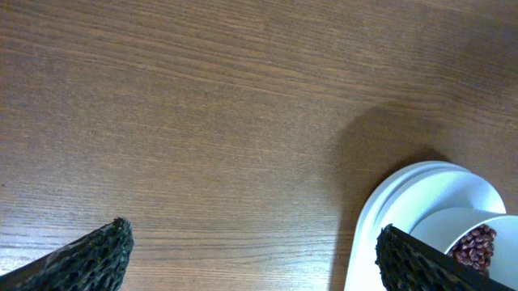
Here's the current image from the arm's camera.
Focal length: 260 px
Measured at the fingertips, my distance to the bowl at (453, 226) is 18.7 centimetres.
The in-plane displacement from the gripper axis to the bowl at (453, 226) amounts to 15.1 centimetres right and 7.3 centimetres down.
